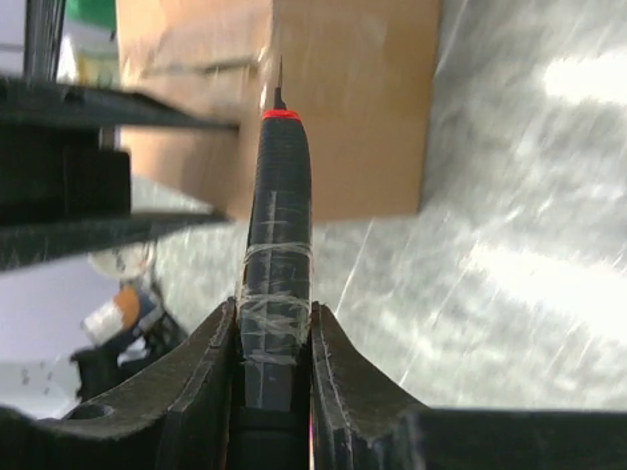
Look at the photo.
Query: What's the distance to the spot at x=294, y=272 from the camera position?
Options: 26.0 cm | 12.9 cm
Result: 12.9 cm
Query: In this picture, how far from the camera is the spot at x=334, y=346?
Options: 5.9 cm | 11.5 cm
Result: 11.5 cm
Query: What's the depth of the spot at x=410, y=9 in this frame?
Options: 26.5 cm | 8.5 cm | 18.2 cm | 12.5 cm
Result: 26.5 cm
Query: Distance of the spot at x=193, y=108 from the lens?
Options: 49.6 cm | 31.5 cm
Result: 31.5 cm
